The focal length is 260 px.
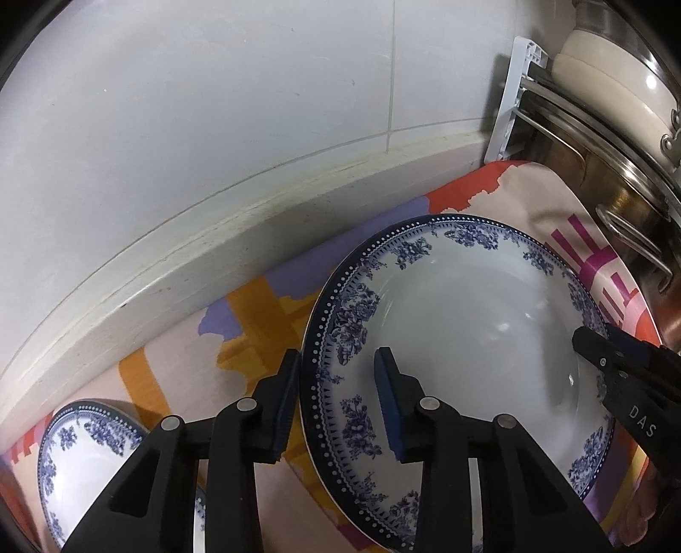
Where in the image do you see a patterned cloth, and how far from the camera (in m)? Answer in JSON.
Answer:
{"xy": [254, 323], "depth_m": 0.136}

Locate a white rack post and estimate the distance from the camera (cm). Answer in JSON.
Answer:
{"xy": [510, 106], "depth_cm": 15.5}

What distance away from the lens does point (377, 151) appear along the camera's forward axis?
16.1 cm

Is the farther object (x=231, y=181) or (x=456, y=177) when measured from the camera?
(x=456, y=177)

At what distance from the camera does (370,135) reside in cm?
15.0

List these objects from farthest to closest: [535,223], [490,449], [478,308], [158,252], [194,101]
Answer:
[535,223], [478,308], [158,252], [194,101], [490,449]

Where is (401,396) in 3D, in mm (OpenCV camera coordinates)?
(21, 35, 79)

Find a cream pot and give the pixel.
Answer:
[605, 73]

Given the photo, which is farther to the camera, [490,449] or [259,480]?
[259,480]

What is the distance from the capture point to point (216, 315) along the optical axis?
135mm

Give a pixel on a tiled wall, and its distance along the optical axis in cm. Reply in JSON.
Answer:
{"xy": [213, 106], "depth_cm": 8.5}

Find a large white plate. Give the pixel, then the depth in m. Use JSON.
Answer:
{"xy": [469, 315], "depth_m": 0.133}

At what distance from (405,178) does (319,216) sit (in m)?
0.075

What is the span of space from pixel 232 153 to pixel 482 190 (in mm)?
206

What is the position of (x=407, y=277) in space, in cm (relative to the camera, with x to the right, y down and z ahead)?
(3.9, -0.7, 14.4)

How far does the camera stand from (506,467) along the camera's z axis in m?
0.045

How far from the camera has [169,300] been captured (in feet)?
0.404

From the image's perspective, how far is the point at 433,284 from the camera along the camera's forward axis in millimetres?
143

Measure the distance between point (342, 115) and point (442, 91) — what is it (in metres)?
0.096

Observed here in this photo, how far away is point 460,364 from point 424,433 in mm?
64

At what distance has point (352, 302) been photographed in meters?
0.131

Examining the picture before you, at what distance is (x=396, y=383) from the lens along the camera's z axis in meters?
0.086
